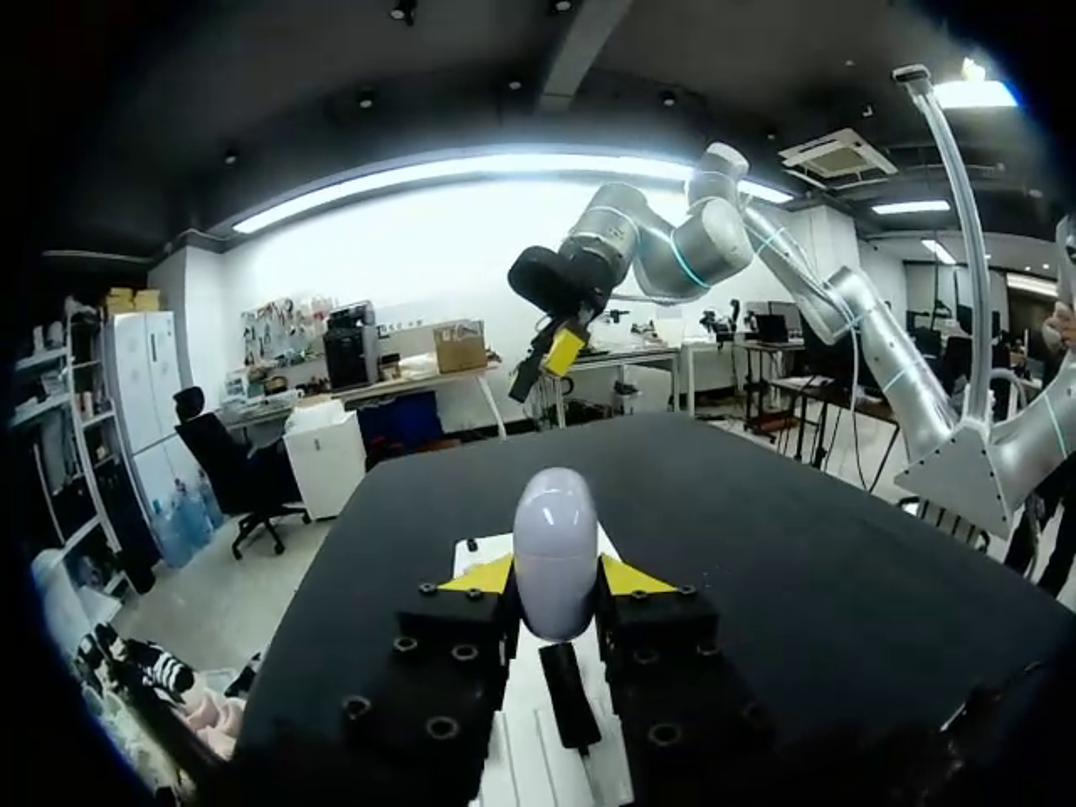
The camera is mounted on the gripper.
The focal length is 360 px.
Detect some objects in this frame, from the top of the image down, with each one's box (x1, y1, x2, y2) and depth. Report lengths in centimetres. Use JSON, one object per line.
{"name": "black coffee machine", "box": [323, 301, 380, 390], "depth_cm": 229.8}
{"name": "computer monitor", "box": [770, 301, 802, 336], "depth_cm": 347.7}
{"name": "computer monitor", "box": [755, 314, 789, 345], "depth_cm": 252.3}
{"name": "cardboard box", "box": [434, 319, 488, 373], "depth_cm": 238.0}
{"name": "white cabinet", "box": [284, 412, 365, 520], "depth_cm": 181.9}

